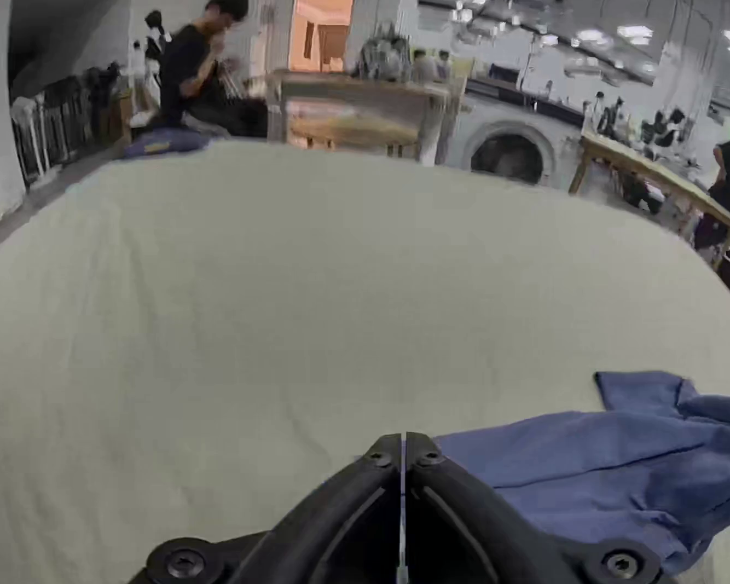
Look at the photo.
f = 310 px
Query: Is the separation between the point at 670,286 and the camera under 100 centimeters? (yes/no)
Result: Yes.
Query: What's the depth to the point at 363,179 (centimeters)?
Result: I'd estimate 66.2 centimeters.
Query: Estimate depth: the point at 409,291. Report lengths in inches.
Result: About 15.3 inches.
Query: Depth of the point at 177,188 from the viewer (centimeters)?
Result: 54.9 centimeters.
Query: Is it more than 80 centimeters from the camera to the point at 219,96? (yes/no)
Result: Yes.
